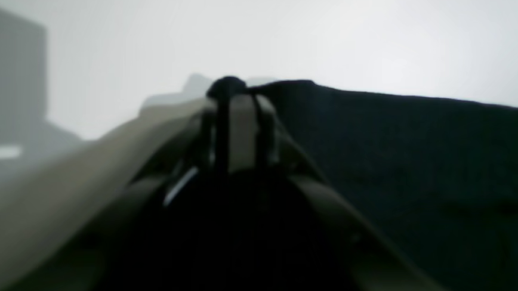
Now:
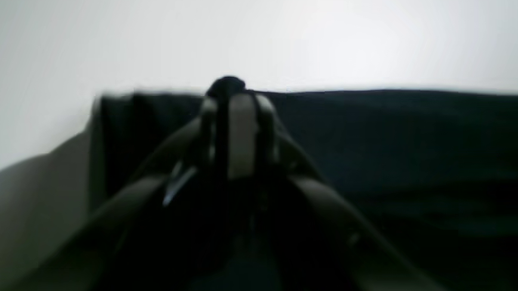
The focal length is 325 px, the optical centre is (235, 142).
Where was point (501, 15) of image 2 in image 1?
out of view
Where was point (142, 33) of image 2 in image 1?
out of view
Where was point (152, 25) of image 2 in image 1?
out of view
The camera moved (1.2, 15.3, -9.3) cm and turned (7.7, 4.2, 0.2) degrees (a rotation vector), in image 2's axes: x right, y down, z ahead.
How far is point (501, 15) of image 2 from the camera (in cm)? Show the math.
In image 1: out of view, so can't triangulate
Estimated depth: about 33.1 cm
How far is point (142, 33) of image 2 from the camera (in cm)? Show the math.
In image 1: out of view, so can't triangulate
Estimated depth: about 16.3 cm
